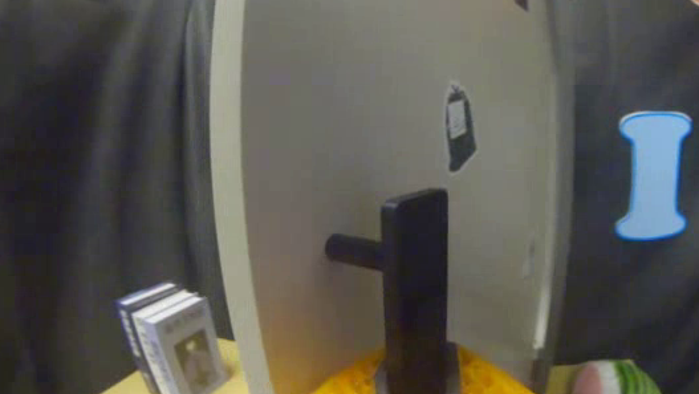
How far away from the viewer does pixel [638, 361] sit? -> The depth is 871 millimeters.
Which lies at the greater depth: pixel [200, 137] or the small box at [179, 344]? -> Pixel [200, 137], I'd say.
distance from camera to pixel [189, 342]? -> About 732 millimeters from the camera.
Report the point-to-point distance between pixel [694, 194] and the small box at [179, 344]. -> My estimate is 1115 millimeters.
